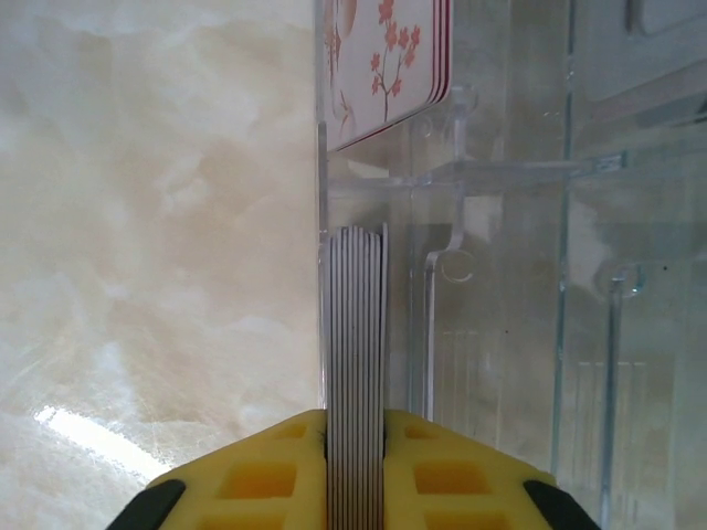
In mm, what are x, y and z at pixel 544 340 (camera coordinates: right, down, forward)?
(54, 20, 122)

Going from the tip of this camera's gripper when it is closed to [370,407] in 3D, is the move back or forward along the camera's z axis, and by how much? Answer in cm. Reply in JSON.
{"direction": "back", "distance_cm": 1.9}

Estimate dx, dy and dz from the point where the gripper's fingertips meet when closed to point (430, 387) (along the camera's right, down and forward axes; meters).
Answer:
(0.022, -0.001, 0.033)

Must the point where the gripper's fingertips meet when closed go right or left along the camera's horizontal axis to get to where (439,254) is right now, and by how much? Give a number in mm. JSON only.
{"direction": "right", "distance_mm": 23}

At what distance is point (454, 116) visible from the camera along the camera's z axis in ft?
0.39

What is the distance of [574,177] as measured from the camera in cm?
11.7

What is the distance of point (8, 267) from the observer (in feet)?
0.43

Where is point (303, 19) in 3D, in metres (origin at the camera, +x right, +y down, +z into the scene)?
(-0.014, -0.069, 0.118)

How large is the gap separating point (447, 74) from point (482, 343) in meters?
0.08

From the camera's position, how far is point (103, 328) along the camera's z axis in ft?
0.43

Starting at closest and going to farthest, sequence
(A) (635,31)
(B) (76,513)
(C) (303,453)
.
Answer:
(C) (303,453), (A) (635,31), (B) (76,513)

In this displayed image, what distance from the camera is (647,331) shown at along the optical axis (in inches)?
4.73

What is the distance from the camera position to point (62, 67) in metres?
0.12

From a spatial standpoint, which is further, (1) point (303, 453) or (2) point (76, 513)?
(2) point (76, 513)

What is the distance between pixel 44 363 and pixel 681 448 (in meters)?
0.19

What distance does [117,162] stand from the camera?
126 mm

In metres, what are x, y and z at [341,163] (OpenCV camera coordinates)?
(-0.003, -0.030, 0.121)

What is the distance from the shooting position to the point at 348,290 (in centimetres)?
7.4

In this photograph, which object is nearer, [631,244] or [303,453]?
[303,453]

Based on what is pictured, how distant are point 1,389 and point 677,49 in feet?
0.72

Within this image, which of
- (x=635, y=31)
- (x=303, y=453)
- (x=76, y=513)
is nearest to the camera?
(x=303, y=453)

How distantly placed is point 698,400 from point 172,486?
13.7 cm

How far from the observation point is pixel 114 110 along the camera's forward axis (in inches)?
4.89

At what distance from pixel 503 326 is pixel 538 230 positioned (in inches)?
1.12

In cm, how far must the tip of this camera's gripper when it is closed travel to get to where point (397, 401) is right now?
3.6

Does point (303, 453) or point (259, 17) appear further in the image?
point (259, 17)

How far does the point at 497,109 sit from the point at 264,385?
10.3cm
